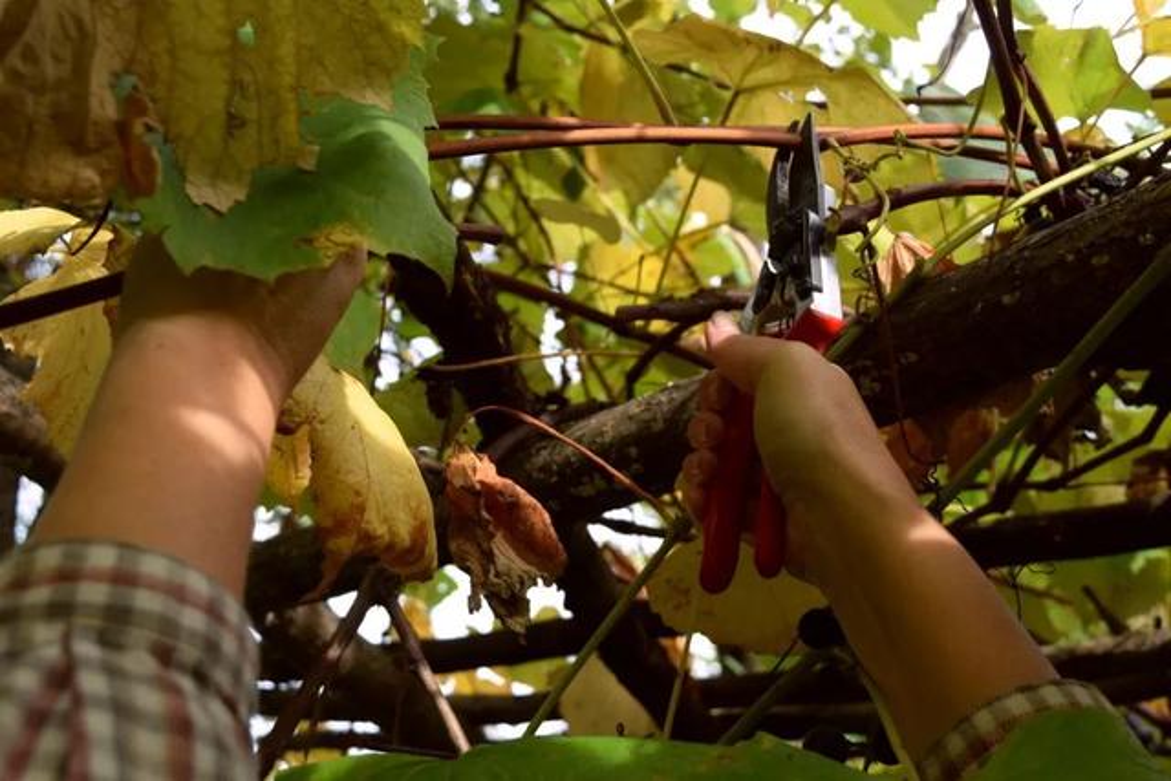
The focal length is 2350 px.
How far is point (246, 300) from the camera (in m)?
0.772
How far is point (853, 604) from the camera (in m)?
0.889
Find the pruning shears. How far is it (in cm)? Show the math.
Location: (773, 315)
Endpoints: (721, 589), (813, 121)
Apparent size = sqrt((813 - 721)^2 + (589 - 121)^2) = 477 px
True size: about 20.7 cm
Depth = focal length * true size / apparent size = 2350 * 20.7 / 477 = 102.0 cm
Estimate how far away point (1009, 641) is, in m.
0.829
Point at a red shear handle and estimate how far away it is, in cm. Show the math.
Location: (736, 485)
Endpoints: (714, 591), (809, 310)
Apparent size = sqrt((809 - 714)^2 + (591 - 310)^2) = 297 px
True size: about 12.6 cm
Depth = focal length * true size / apparent size = 2350 * 12.6 / 297 = 99.7 cm
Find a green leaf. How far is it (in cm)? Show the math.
Location: (322, 196)
Endpoints: (165, 240), (425, 167)
Apparent size = sqrt((425 - 165)^2 + (240 - 167)^2) = 270 px
True size: about 9.1 cm
Depth = focal length * true size / apparent size = 2350 * 9.1 / 270 = 79.2 cm
